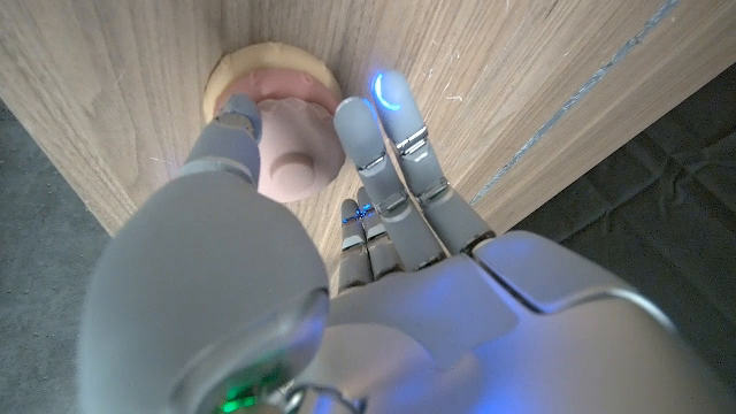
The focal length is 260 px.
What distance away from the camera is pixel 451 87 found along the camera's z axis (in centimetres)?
22.2

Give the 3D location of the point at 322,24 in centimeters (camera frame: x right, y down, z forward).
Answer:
(-2.4, -10.3, 15.2)

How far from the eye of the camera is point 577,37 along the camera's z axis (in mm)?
221

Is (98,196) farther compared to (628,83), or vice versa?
(628,83)

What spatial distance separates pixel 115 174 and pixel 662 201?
0.716 metres

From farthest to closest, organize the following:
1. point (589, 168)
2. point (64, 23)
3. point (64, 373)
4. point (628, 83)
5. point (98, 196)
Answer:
point (64, 373) > point (589, 168) > point (628, 83) > point (98, 196) > point (64, 23)

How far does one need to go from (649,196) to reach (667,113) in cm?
12.2

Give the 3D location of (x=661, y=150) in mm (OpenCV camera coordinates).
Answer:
(485, -95, 415)

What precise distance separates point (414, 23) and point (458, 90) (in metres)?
0.078

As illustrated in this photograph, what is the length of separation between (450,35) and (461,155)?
0.152 m

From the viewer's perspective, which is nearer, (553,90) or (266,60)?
(266,60)

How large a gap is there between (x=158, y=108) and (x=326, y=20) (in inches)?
4.58

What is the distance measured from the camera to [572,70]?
253 mm

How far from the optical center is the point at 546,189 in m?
0.499

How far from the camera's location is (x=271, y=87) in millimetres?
138

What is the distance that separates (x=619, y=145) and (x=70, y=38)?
2.169 ft

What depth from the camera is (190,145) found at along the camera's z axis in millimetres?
189

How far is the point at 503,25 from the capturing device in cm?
19.0

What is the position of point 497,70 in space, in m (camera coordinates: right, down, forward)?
(0.117, -0.115, 0.223)

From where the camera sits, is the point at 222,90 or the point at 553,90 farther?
the point at 553,90

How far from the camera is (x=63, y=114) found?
0.483 feet

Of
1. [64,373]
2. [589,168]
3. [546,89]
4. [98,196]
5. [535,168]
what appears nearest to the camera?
[98,196]

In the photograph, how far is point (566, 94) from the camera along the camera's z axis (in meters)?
0.281
